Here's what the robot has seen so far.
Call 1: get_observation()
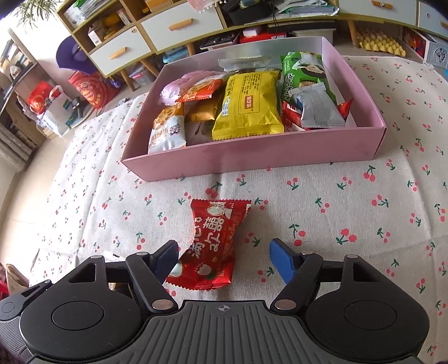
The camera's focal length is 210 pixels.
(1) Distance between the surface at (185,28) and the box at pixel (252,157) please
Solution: about 0.946 m
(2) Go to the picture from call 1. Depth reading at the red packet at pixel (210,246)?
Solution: about 0.149 m
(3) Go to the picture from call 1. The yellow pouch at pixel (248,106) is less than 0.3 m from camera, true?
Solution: yep
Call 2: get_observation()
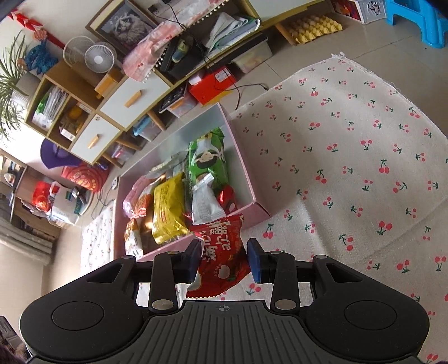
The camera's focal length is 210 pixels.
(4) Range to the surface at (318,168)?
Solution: about 0.223 m
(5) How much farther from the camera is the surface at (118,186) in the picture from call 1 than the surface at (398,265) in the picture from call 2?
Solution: 0.112 m
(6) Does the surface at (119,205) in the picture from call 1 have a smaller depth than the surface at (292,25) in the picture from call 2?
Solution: yep
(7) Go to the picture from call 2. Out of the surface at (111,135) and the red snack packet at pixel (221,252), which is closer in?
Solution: the red snack packet at pixel (221,252)
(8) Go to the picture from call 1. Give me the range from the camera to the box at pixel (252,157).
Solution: about 0.178 m
